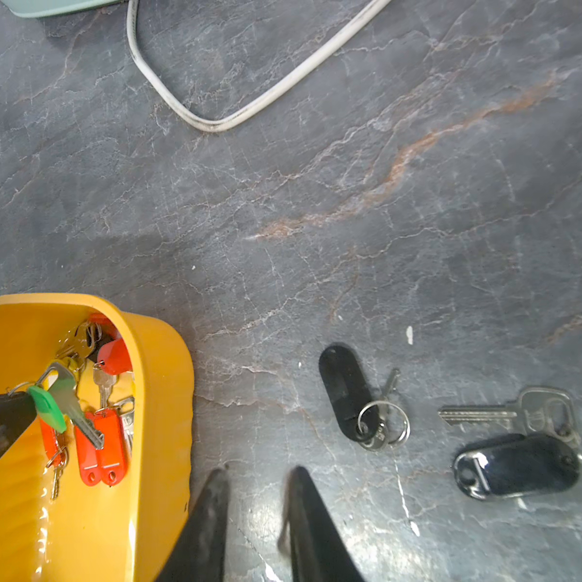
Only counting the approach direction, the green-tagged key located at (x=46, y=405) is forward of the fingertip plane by 80 millimetres.
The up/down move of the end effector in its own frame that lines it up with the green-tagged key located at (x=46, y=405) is 55 millimetres down.
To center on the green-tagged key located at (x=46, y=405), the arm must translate left.
